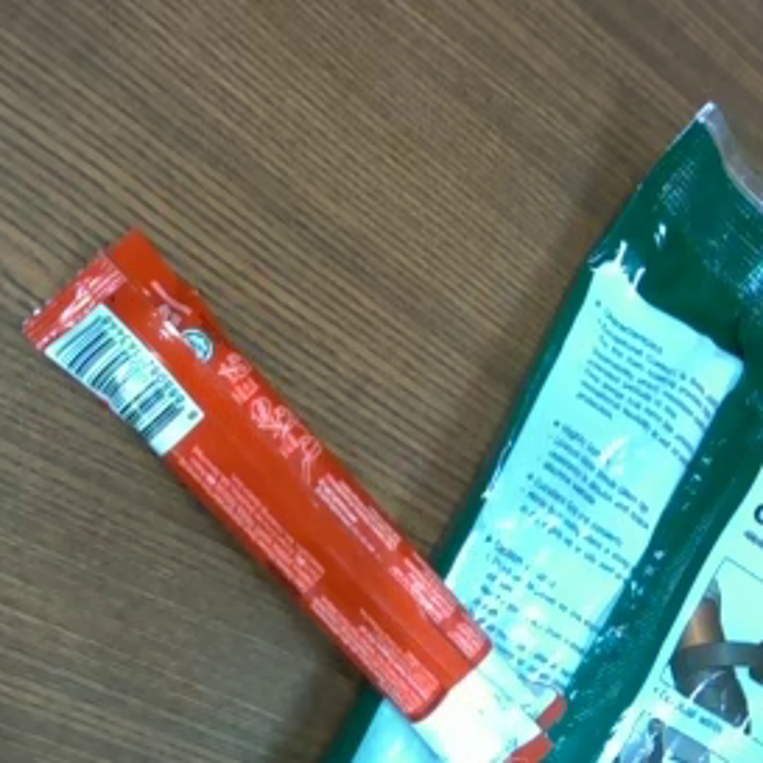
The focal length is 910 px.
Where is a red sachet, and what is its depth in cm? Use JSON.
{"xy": [264, 476], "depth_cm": 19.9}
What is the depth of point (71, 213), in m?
0.190
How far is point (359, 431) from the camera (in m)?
0.219
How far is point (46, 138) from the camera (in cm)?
18.6
